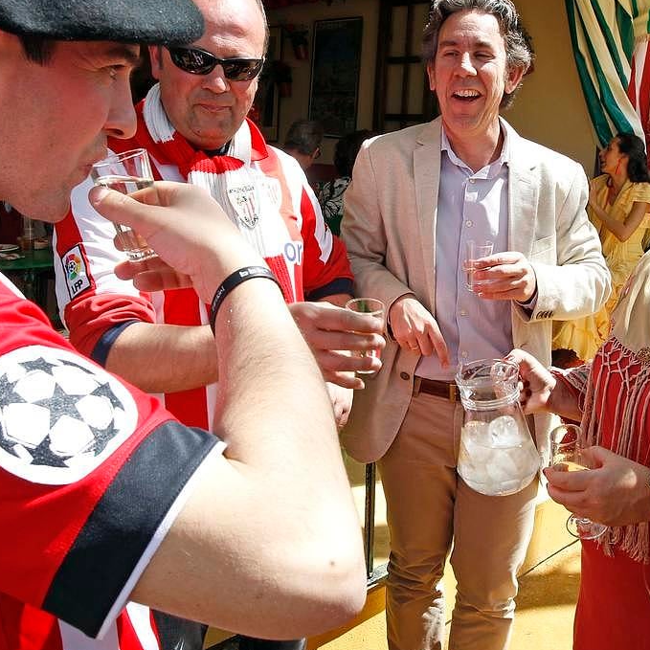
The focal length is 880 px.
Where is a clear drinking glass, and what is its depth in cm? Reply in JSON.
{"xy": [128, 185], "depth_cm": 65.6}
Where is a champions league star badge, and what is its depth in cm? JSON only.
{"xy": [50, 414], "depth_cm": 42.1}
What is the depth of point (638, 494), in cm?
73.7
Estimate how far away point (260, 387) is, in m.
0.483
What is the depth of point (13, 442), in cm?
41.2
